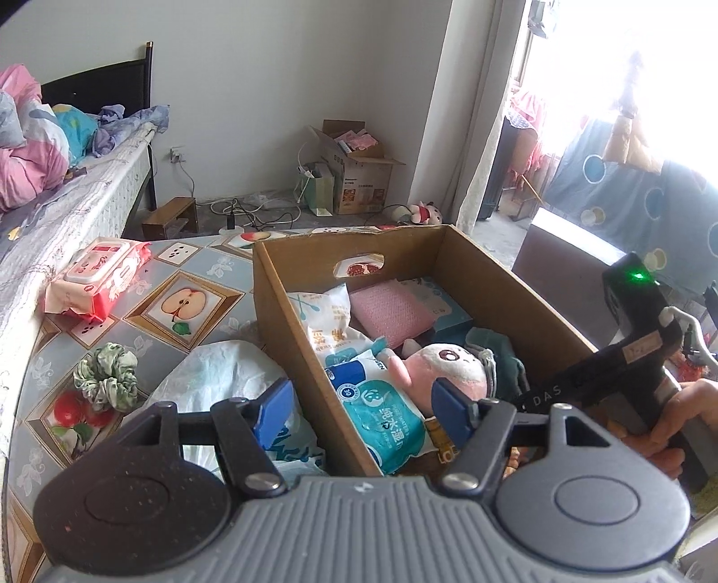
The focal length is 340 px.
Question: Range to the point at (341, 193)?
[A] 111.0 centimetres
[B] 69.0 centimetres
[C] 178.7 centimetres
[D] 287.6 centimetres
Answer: C

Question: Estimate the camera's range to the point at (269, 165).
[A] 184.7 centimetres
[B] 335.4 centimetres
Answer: A

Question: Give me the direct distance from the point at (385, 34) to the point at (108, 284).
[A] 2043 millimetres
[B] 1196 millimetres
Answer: A

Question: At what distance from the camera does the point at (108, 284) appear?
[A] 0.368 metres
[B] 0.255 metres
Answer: A

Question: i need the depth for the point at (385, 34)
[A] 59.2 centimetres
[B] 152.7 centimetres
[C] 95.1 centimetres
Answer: B

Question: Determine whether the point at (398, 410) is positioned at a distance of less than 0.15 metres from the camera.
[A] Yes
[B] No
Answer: B

